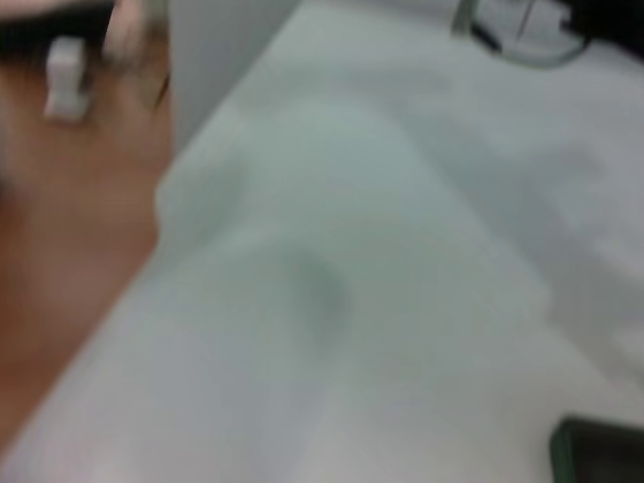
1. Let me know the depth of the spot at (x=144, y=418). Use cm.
31.1 cm
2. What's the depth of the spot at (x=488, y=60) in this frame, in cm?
67.3 cm
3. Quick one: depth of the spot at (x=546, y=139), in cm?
57.3 cm
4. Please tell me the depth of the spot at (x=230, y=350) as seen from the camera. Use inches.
13.7 in
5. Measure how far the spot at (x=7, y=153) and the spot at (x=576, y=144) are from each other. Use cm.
160.9 cm
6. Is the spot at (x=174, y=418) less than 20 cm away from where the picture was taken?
No
